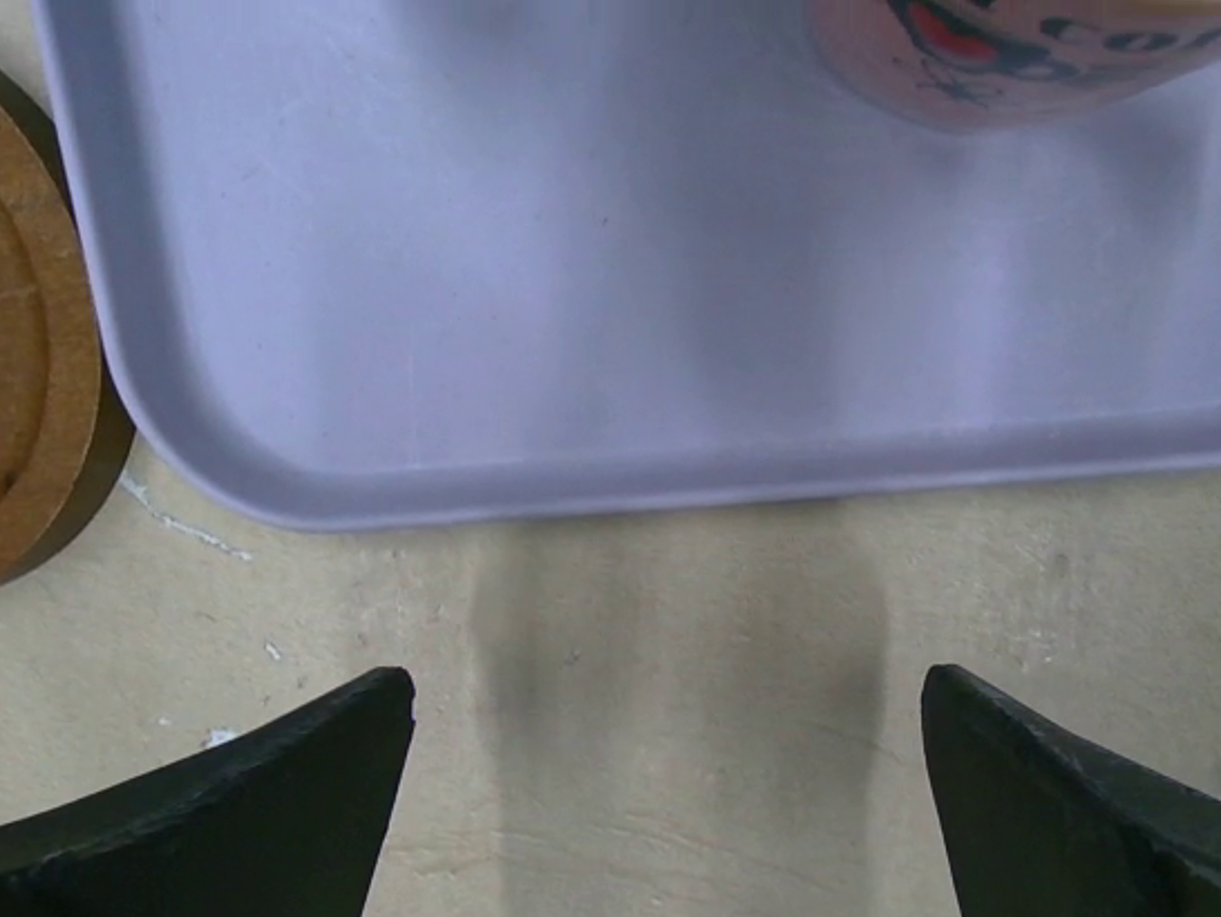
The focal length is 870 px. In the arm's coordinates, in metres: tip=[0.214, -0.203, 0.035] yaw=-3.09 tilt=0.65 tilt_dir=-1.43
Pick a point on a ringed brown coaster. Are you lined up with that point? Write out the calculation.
Ringed brown coaster: at (59, 428)
Spot straight below the gripper: (677, 650)
Offset right in the image ≈ -0.108 m
Offset up in the image ≈ 0.043 m
Image right, in the arm's axes = (cos(yaw), sin(yaw)) = (cos(-3.09), sin(-3.09)) = (-0.999, -0.052)
Image up, in the arm's axes = (-sin(yaw), cos(yaw)) = (0.052, -0.999)
Move = offset right · image right + offset up · image up = -0.108 · (-0.999, -0.052) + 0.043 · (0.052, -0.999) = (0.110, -0.037) m
New position = tip + move = (0.214, -0.203) + (0.110, -0.037) = (0.324, -0.240) m
Distance to move = √(0.110² + (-0.037)²) = 0.116 m
Lined up (within 0.02 m)? 0.116 ≥ 0.02, so no
